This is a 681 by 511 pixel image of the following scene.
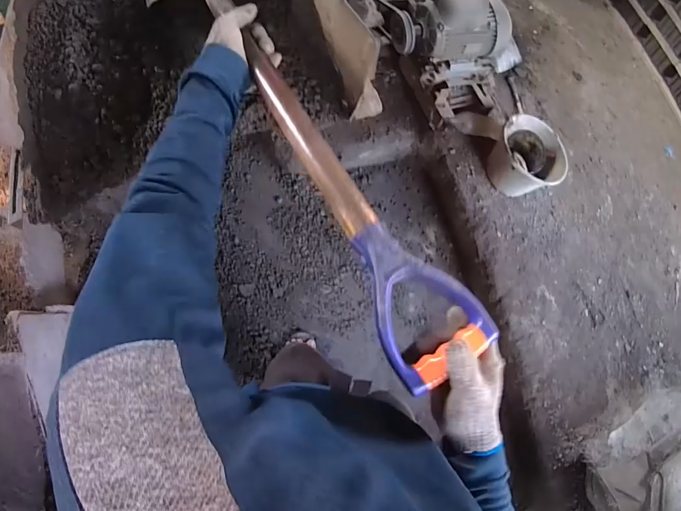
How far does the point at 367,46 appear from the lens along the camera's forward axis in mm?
476

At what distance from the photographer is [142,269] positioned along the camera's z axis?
0.247 m

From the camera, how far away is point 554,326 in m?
1.196

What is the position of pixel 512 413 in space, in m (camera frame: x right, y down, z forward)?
(0.582, 0.566, 1.216)

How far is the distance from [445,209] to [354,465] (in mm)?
1262

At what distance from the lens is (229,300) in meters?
1.305

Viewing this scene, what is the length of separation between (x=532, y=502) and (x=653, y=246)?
117.4 centimetres

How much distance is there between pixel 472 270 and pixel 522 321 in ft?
0.820

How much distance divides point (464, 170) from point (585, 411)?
95.5cm

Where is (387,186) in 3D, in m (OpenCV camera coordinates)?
(0.176, -0.258, 1.465)

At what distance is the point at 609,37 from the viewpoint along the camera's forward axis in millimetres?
1537

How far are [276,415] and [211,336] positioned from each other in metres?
0.066

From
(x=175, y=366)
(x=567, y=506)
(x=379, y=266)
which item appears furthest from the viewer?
(x=567, y=506)

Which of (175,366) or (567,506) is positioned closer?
(175,366)

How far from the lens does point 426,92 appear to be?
1.230 meters

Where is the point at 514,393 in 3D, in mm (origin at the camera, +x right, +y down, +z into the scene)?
(579, 485, 1208)

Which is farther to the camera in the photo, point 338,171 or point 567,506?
point 567,506

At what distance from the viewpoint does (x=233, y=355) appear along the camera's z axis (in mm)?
1253

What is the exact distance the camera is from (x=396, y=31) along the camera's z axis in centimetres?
107.3

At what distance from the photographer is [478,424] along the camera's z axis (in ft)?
1.207

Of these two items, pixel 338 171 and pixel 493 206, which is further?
pixel 493 206

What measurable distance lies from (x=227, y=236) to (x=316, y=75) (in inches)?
32.99

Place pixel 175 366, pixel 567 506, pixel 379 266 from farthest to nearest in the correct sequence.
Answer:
pixel 567 506
pixel 379 266
pixel 175 366
